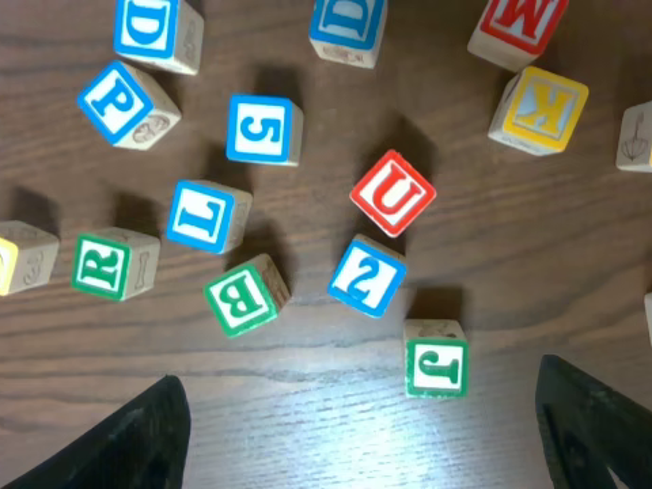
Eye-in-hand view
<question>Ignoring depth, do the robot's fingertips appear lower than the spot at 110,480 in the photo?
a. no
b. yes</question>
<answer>a. no</answer>
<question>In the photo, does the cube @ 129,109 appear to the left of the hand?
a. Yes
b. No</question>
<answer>a. Yes</answer>
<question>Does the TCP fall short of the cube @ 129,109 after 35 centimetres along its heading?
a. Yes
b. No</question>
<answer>b. No</answer>
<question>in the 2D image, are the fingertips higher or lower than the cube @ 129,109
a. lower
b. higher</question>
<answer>a. lower</answer>
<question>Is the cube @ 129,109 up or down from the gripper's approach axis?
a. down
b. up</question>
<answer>b. up</answer>
